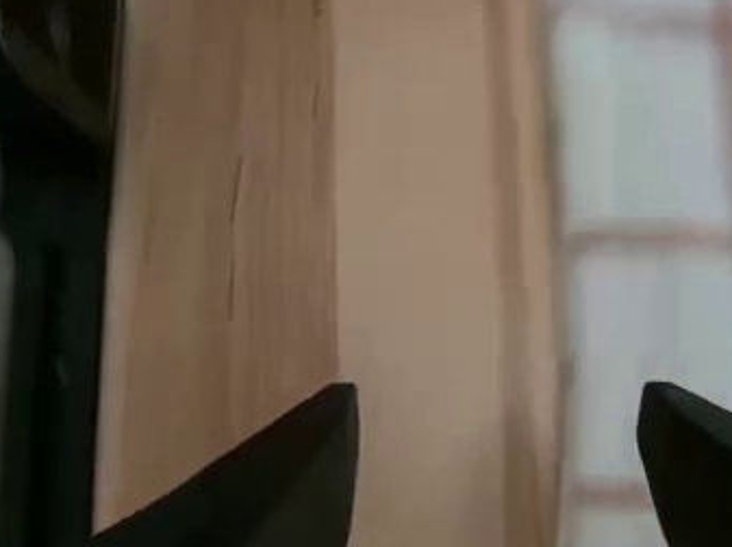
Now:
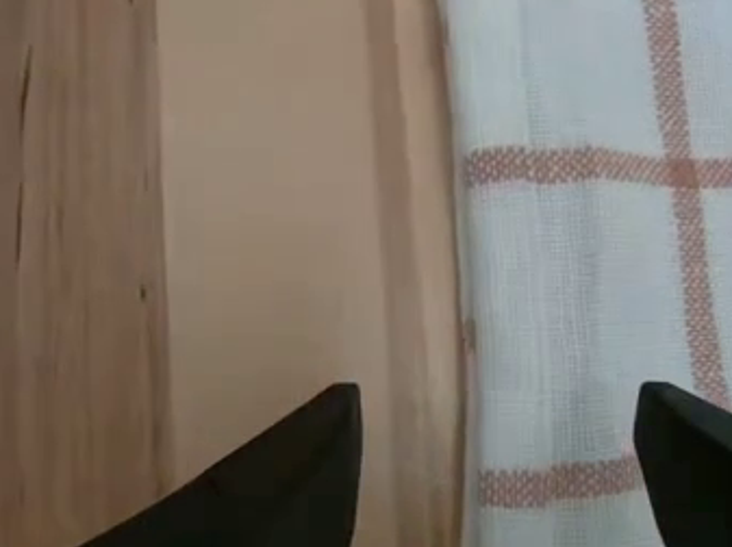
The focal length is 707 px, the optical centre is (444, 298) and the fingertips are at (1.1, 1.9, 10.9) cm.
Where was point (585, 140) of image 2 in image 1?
[669, 217]
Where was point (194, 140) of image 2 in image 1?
[361, 220]
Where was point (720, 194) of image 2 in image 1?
out of view
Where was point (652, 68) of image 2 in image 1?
[727, 158]
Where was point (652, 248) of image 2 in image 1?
[723, 308]
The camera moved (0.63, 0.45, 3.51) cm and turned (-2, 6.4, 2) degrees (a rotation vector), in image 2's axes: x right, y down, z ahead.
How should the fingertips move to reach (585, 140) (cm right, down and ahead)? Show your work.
Match in image 1: (669, 217)
Lens distortion: small
Without the rotation = (669, 217) rotated by (2, -6.4, -2) degrees = (582, 188)
Shift in y = 188 - 140 = 48 px
Pixels from centre = 188 - 298 = -110 px
Depth = (focal length * move down - pixels from centre * move ahead) / shift = (707 * 0.45 - (-110) * 3.51) / 48 = (318.15 - (-386.1)) / 48 = 704.25 / 48 = 14.7 cm
Right of the camera = (x - centre x) * depth / focal length = (585 - 444) * 14.7 / 707 = 2.9 cm
Down from the camera = (y - centre y) * depth / focal length = (140 - 298) * 14.7 / 707 = -3.3 cm
From the fingertips = (right, down, depth) - fingertips = (2.9, -3.3, 14.7) - (1.1, 1.9, 10.9) = (1.8, -5.2, 3.8) cm
Is that point where the fingertips would close? no
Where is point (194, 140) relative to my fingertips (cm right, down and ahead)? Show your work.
Match in image 1: (361, 220)
Lens distortion: small
Without the rotation = (361, 220) rotated by (2, -6.4, -2) degrees = (276, 198)
Shift in x = 276 - 194 = 82 px
Pixels from centre = 276 - 444 = -168 px
Depth = (focal length * move right - pixels from centre * move ahead) / shift = (707 * 0.63 - (-168) * 3.51) / 82 = (445.41 - (-589.68)) / 82 = 1035.09 / 82 = 12.6 cm
Right of the camera = (x - centre x) * depth / focal length = (194 - 444) * 12.6 / 707 = -4.5 cm
Down from the camera = (y - centre y) * depth / focal length = (140 - 298) * 12.6 / 707 = -2.8 cm
From the fingertips = (right, down, depth) - fingertips = (-4.5, -2.8, 12.6) - (1.1, 1.9, 10.9) = (-5.6, -4.7, 1.7) cm
Is that point where the fingertips would close? no
